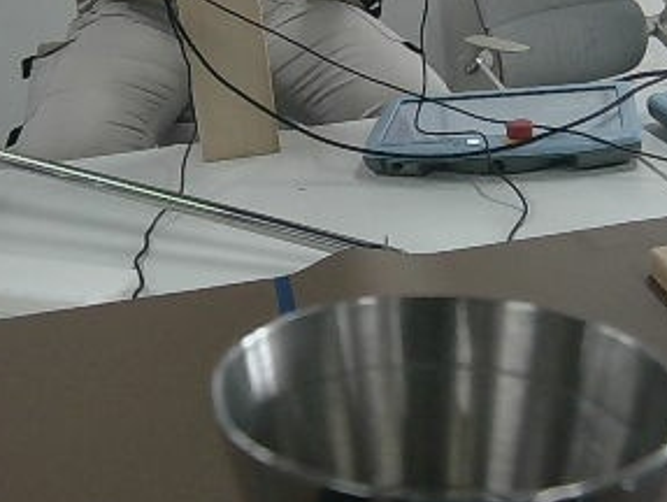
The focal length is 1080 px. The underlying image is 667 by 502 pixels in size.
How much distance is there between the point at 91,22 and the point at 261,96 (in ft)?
1.558

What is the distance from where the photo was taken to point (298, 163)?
125.0 centimetres

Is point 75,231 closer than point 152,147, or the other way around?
point 75,231

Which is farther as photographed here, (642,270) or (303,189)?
(303,189)

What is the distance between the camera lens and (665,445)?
0.236 metres

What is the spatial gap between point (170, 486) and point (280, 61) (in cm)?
113.9

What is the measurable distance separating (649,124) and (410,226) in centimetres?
36.3

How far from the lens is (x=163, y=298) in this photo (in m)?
0.689

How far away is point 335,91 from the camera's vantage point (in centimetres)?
148.3

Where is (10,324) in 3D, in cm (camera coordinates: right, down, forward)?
(-20.0, 4.5, 67.7)

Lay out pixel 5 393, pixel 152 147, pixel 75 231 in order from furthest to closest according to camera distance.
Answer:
1. pixel 152 147
2. pixel 75 231
3. pixel 5 393

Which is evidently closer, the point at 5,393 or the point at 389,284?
the point at 5,393

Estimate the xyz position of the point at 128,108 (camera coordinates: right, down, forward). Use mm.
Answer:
(-284, -199, 1495)

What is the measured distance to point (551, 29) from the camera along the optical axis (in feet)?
8.039

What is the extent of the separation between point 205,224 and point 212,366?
50.4 centimetres

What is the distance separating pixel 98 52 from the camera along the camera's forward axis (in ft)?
5.058

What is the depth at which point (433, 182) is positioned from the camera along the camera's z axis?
3.747ft

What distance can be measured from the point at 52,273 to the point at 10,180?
37.4 centimetres

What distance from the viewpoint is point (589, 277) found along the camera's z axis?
2.127ft

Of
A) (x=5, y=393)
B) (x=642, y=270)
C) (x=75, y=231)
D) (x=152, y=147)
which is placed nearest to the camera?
(x=5, y=393)

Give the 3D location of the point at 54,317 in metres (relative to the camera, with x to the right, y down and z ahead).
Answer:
(-0.173, 0.041, 0.680)

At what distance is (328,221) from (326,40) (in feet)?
1.769

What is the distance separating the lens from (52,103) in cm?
147.0
